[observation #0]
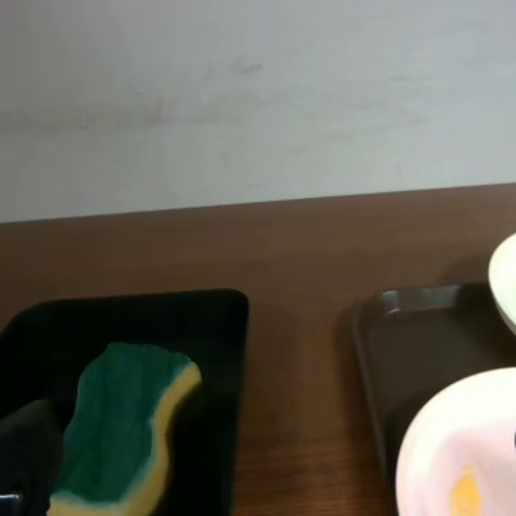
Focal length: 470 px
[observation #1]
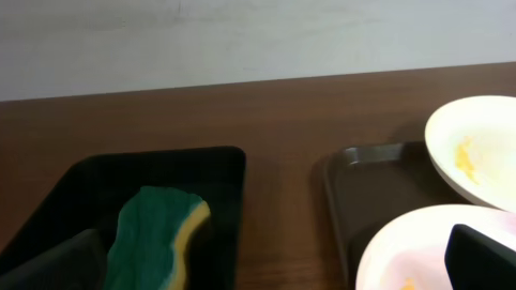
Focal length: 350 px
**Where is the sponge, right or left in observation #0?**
Left

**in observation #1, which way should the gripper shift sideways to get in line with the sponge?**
Left

